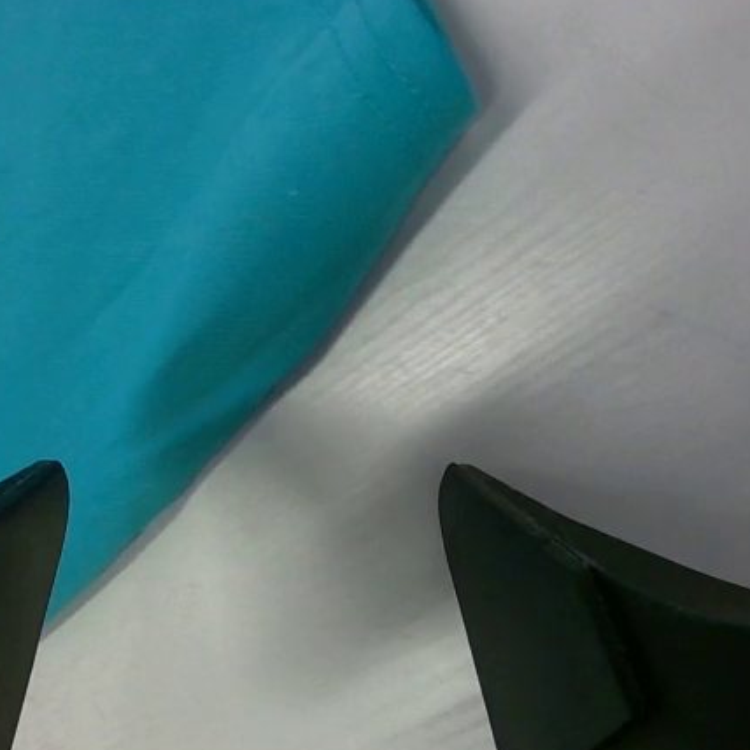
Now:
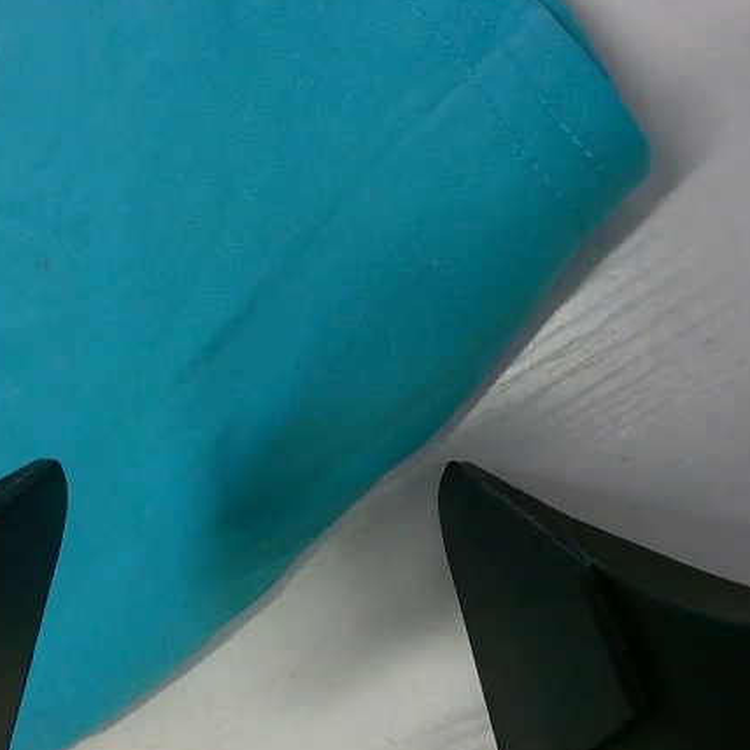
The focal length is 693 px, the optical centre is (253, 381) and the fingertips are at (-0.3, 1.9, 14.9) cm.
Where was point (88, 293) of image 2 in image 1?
[11, 237]
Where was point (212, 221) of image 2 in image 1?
[119, 165]
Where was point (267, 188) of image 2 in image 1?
[166, 132]
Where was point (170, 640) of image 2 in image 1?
[95, 555]
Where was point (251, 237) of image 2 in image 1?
[152, 179]
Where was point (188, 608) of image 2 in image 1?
[106, 526]
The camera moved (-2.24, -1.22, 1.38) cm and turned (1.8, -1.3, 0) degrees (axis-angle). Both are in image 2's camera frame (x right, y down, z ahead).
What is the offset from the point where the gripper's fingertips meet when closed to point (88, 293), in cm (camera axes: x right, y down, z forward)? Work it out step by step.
Match in image 1: (11, 237)
Lens distortion: small
Corrected for the turn = (11, 237) rotated by (-1.8, 1.3, 0) degrees = (30, 261)
Disparity in x = 30 - 88 = -58 px
Pixels from centre = 30 - 253 = -223 px
Depth = (focal length · move right - pixels from centre · move ahead) / disparity = (693 · (-2.24) - (-223) · 1.38) / (-58) = (-1552.32 - (-307.74)) / (-58) = -1244.58 / (-58) = 21.5 cm
Right of the camera = (x - centre x) · depth / focal length = (88 - 253) · 21.5 / 693 = -5.1 cm
Down from the camera = (y - centre y) · depth / focal length = (293 - 381) · 21.5 / 693 = -2.7 cm
Offset = (right, down, depth) - fingertips = (-5.1, -2.7, 21.5) - (-0.3, 1.9, 14.9) = (-4.8, -4.6, 6.6) cm
Between the fingers? no
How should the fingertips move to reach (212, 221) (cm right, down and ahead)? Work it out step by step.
Match in image 1: (119, 165)
Lens distortion: small
Corrected for the turn = (119, 165) rotated by (-1.8, 1.3, 0) degrees = (136, 189)
Disparity in x = 136 - 212 = -76 px
Pixels from centre = 136 - 253 = -117 px
Depth = (focal length · move right - pixels from centre · move ahead) / disparity = (693 · (-2.24) - (-117) · 1.38) / (-76) = (-1552.32 - (-161.46)) / (-76) = -1390.86 / (-76) = 18.3 cm
Right of the camera = (x - centre x) · depth / focal length = (212 - 253) · 18.3 / 693 = -1.1 cm
Down from the camera = (y - centre y) · depth / focal length = (221 - 381) · 18.3 / 693 = -4.2 cm
Offset = (right, down, depth) - fingertips = (-1.1, -4.2, 18.3) - (-0.3, 1.9, 14.9) = (-0.8, -6.1, 3.4) cm
Between the fingers? no
